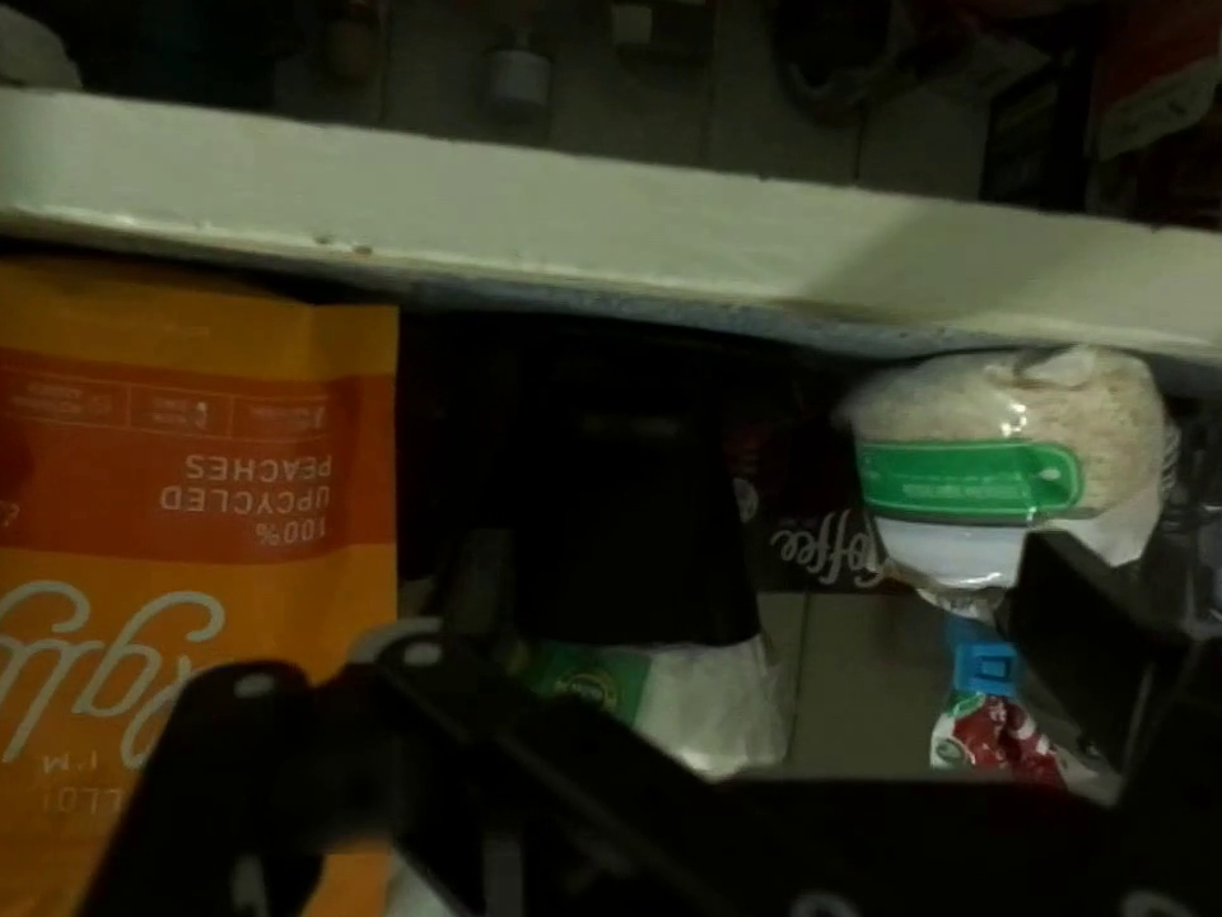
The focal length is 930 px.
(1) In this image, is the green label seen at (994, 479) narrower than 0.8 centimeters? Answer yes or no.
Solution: No.
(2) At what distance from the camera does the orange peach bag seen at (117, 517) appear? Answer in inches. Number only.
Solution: 8.0
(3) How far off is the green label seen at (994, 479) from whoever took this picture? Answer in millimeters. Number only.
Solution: 214
